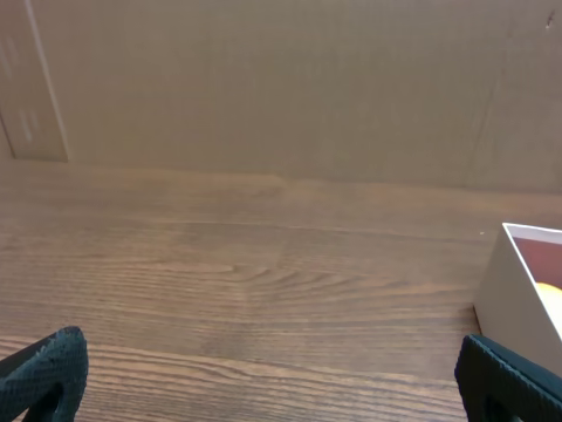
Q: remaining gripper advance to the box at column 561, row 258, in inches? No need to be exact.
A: 8 inches forward.
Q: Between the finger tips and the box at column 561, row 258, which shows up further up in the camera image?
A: The box at column 561, row 258 is further up in the camera image.
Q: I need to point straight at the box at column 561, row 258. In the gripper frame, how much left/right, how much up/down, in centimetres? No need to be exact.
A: It's 24 centimetres right and 10 centimetres down.
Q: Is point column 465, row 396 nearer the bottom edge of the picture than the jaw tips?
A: Yes.
